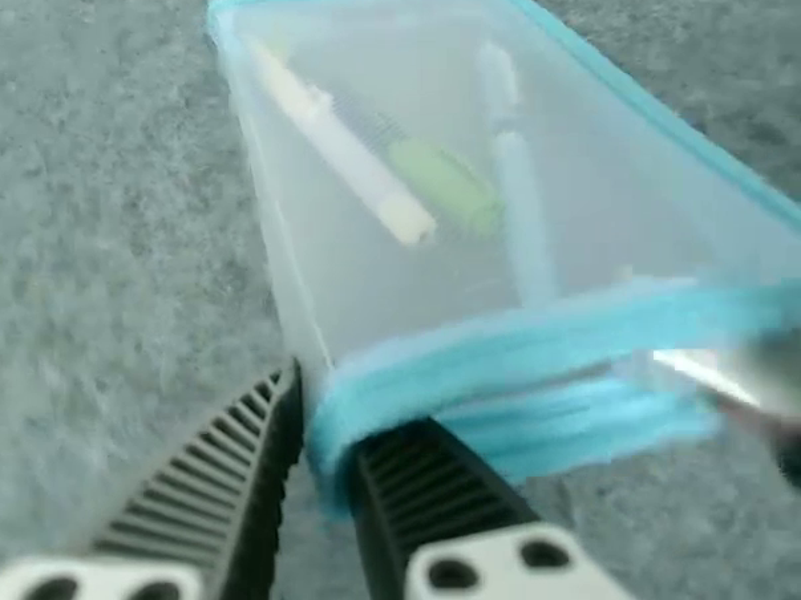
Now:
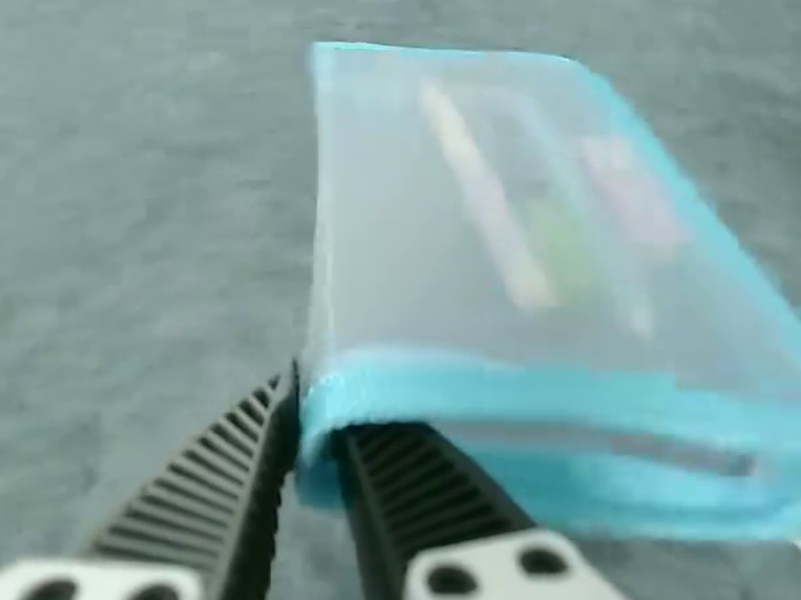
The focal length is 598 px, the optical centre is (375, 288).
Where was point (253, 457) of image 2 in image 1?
on the gripper
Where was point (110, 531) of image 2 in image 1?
on the gripper
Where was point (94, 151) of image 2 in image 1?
out of view
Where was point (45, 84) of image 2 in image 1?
out of view
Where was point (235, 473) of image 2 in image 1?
on the gripper
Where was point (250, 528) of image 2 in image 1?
on the gripper
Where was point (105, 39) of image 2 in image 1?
out of view
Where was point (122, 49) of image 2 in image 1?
out of view
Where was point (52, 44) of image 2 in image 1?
out of view
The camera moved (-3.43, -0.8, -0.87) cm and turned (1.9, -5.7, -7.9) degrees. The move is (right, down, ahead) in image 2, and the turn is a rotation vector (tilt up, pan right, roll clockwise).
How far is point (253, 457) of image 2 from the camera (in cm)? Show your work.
Match in image 1: it moves with the camera, so can't triangulate
Depth by eye ≈ 9.7 cm
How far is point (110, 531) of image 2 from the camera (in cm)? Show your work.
Match in image 1: it moves with the camera, so can't triangulate
Depth by eye ≈ 8.1 cm
